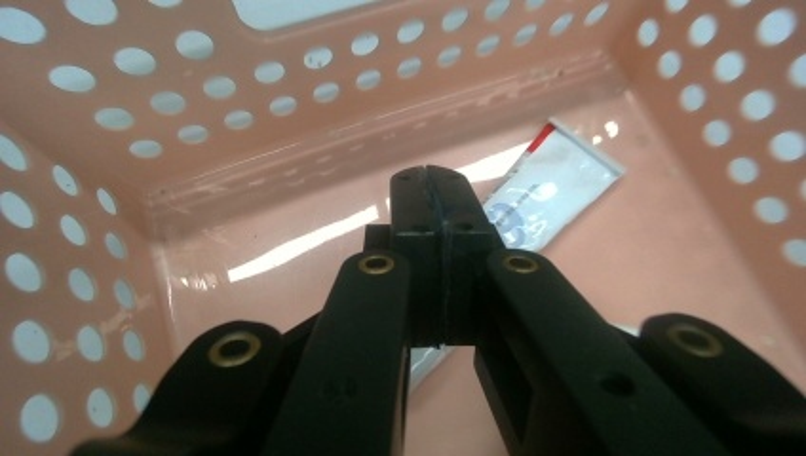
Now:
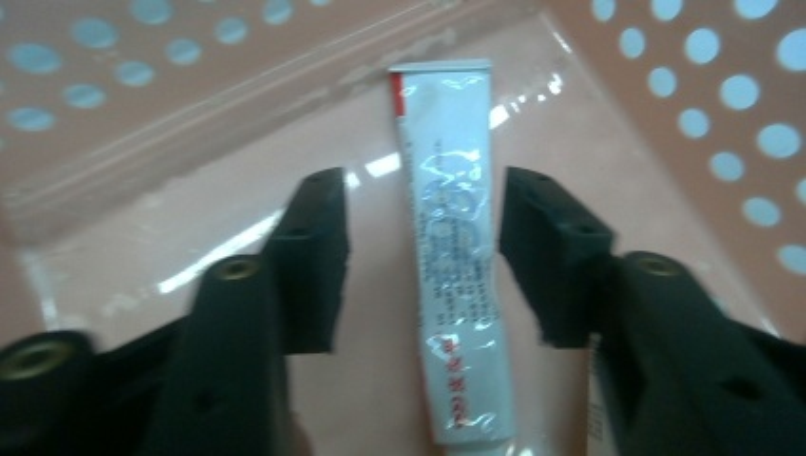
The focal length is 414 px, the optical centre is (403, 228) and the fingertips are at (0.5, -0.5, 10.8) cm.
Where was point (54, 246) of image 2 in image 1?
[180, 244]
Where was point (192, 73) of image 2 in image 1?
[324, 110]
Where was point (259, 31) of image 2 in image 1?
[389, 82]
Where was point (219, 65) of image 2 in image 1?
[346, 106]
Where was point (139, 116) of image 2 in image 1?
[270, 140]
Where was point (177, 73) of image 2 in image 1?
[313, 108]
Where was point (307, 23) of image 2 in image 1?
[427, 80]
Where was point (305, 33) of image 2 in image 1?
[423, 87]
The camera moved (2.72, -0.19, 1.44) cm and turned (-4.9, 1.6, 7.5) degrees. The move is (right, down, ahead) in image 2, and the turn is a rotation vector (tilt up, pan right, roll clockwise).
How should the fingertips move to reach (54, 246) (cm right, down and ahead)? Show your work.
In image 1: (180, 244)
Lens distortion: small
With the camera's turn undone = (180, 244) rotated by (4.9, -1.6, -7.5) degrees = (167, 239)
Parallax in x = 167 − 54 = 113 px
Pixels from centre = 167 − 403 = -236 px
Depth = (focal length × move right − pixels from centre × move ahead) / parallax = (414 × 2.72 − (-236) × 1.44) / 113 = (1126.08 − (-339.84)) / 113 = 1465.92 / 113 = 13.0 cm
Right of the camera = (x − centre x) × depth / focal length = (54 − 403) × 13.0 / 414 = -11.0 cm
Down from the camera = (y − centre y) × depth / focal length = (246 − 228) × 13.0 / 414 = 0.6 cm
From the fingertips = (right, down, depth) − fingertips = (-11.0, 0.6, 13.0) − (0.5, -0.5, 10.8) = (-11.5, 1.1, 2.2) cm
Is that point where the fingertips would close? no
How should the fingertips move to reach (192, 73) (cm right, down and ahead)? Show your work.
In image 1: (324, 110)
Lens distortion: small
With the camera's turn undone = (324, 110) rotated by (4.9, -1.6, -7.5) degrees = (292, 83)
Parallax in x = 292 − 192 = 100 px
Pixels from centre = 292 − 403 = -111 px
Depth = (focal length × move right − pixels from centre × move ahead) / parallax = (414 × 2.72 − (-111) × 1.44) / 100 = (1126.08 − (-159.84)) / 100 = 1285.92 / 100 = 12.9 cm
Right of the camera = (x − centre x) × depth / focal length = (192 − 403) × 12.9 / 414 = -6.6 cm
Down from the camera = (y − centre y) × depth / focal length = (73 − 228) × 12.9 / 414 = -4.8 cm
From the fingertips = (right, down, depth) − fingertips = (-6.6, -4.8, 12.9) − (0.5, -0.5, 10.8) = (-7.1, -4.3, 2.1) cm
Is that point where the fingertips would close? no
